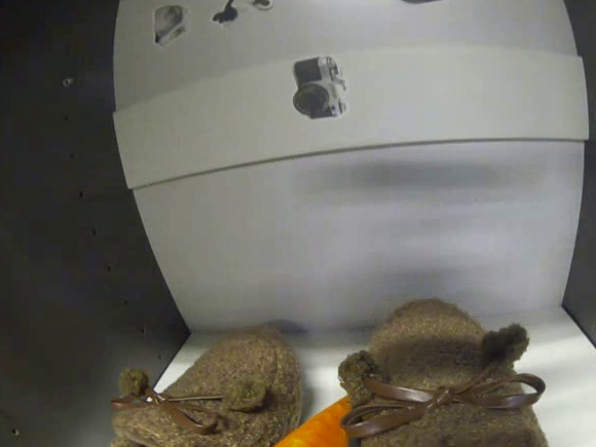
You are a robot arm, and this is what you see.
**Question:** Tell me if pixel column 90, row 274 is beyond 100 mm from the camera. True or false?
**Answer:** true

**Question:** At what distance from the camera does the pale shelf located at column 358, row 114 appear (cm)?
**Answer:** The range from the camera to the pale shelf located at column 358, row 114 is 19 cm.

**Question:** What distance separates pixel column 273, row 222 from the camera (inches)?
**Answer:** In camera coordinates, pixel column 273, row 222 has a depth of 9 in.

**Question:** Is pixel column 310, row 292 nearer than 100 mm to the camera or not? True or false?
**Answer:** false

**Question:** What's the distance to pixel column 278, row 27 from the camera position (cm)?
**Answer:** Looking through the camera, pixel column 278, row 27 is about 18 cm away.

